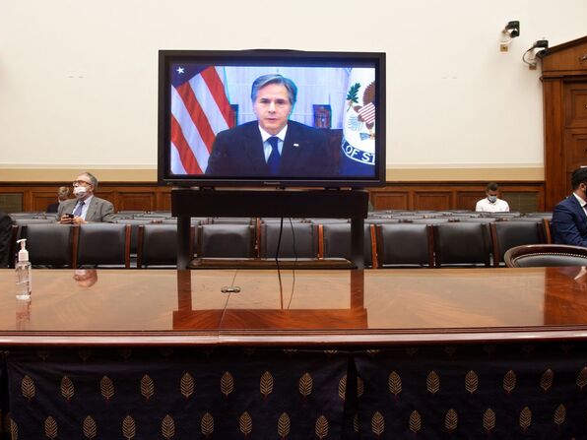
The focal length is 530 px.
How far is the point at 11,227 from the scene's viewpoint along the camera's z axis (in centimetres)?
346

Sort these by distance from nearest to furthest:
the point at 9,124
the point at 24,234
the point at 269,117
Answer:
the point at 269,117 → the point at 24,234 → the point at 9,124

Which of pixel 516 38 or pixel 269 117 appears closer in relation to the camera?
pixel 269 117

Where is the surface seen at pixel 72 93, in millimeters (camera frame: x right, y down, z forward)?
(-3988, -2292, 9463)

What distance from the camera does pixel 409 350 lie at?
1.10 metres

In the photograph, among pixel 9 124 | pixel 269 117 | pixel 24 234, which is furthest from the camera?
pixel 9 124

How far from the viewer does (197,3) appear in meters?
9.63

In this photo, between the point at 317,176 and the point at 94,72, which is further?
the point at 94,72

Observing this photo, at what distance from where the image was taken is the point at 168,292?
4.70 feet

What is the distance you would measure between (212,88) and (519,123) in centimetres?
915

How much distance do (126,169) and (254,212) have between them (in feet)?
26.8

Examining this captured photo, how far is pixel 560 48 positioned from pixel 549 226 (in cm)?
687

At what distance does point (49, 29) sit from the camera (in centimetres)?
938

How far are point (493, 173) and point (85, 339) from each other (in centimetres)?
986

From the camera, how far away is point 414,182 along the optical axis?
9900mm

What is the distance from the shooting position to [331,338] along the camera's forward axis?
1009mm

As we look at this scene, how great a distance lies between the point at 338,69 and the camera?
202cm

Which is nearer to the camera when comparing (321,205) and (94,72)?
(321,205)

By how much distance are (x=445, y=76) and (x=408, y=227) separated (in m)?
6.87

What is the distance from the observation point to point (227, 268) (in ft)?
6.90

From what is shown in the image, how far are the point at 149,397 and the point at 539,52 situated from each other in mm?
10297

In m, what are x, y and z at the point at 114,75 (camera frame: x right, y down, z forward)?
(-3.24, -2.62, 9.53)

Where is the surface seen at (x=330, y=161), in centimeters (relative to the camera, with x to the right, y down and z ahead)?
(14, -22, 202)
